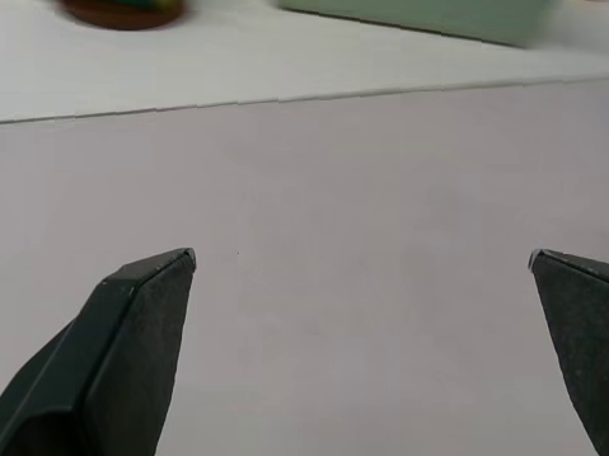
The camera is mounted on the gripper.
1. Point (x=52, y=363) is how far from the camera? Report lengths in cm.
6.3 cm
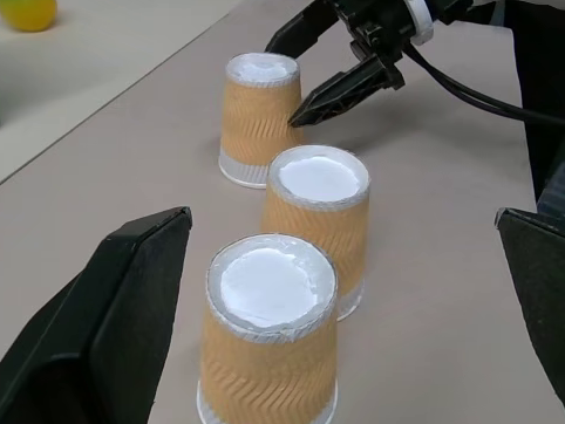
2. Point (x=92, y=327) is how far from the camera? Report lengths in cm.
6.3 cm
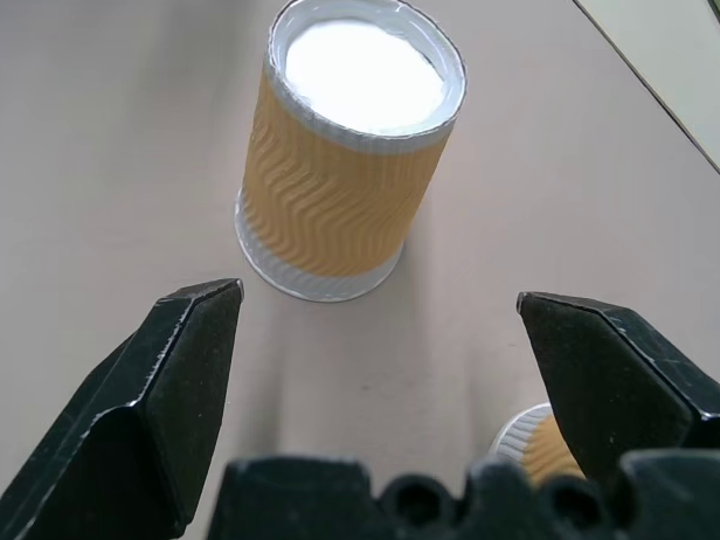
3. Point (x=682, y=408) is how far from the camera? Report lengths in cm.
6.0 cm
